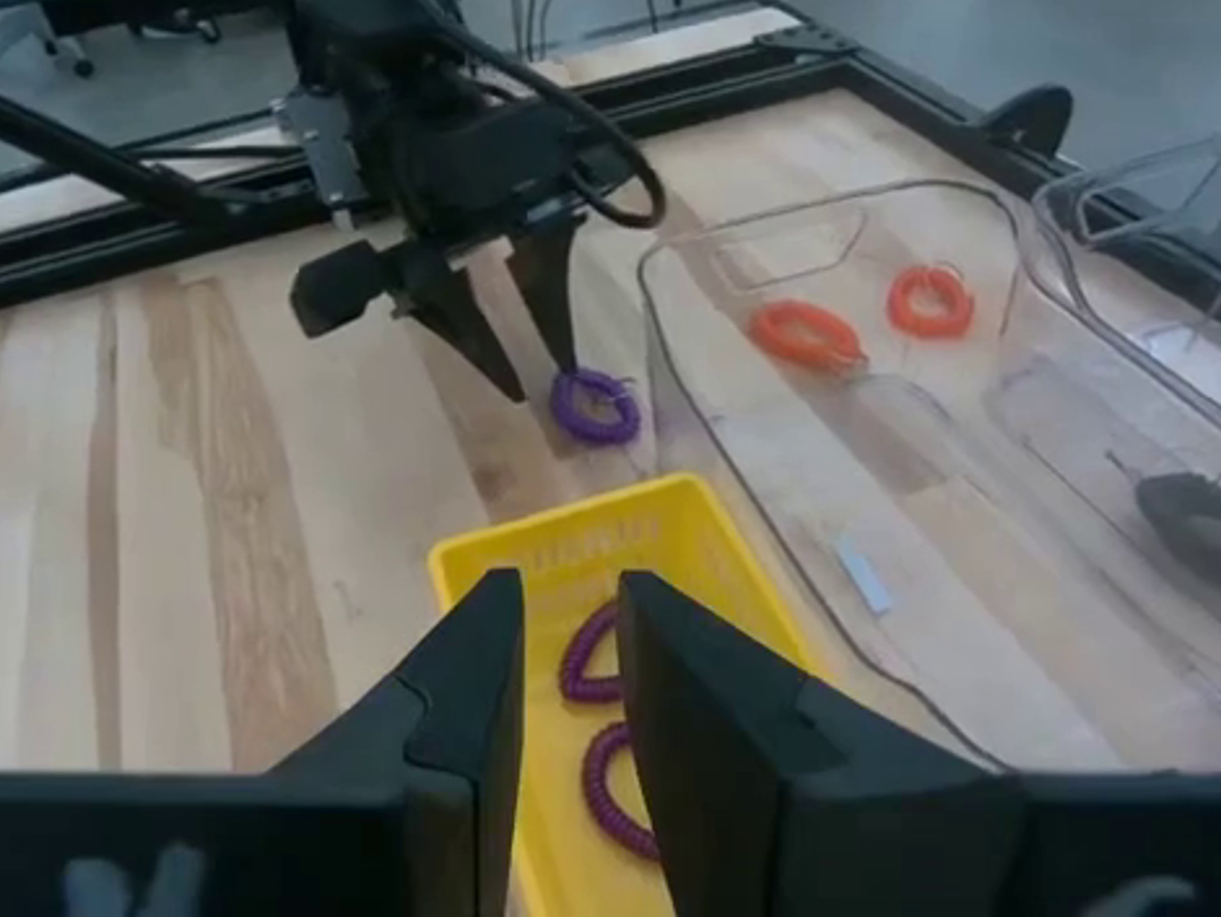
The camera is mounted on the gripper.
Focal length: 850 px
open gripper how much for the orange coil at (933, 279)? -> The physical width of the orange coil at (933, 279) comes out to 46 millimeters.
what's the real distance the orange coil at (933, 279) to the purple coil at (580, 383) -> The distance separating the orange coil at (933, 279) and the purple coil at (580, 383) is roughly 219 millimeters.
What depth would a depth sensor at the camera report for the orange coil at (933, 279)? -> The distance between the lens and the orange coil at (933, 279) is 486 millimeters.
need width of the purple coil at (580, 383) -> The width of the purple coil at (580, 383) is 45 millimeters.
